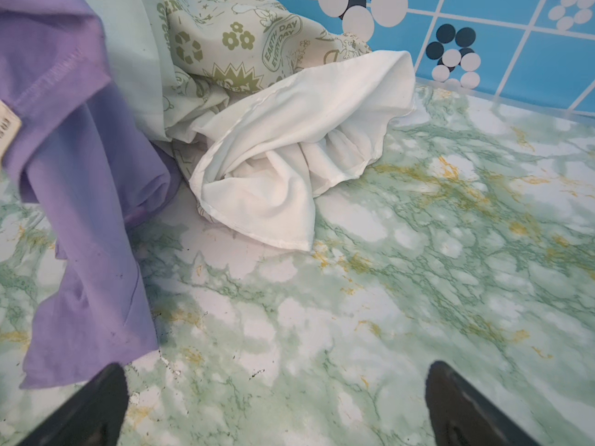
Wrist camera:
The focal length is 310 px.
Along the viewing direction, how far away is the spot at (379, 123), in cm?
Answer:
38.0 cm.
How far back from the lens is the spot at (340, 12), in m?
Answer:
Depth: 0.487 m.
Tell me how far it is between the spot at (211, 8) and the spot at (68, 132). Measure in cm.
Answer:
Roughly 22.4 cm in a straight line.
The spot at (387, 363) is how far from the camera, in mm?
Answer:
Close to 274 mm.
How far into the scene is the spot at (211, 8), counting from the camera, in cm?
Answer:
I'd estimate 31.6 cm.
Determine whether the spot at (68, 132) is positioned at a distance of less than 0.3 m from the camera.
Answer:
yes
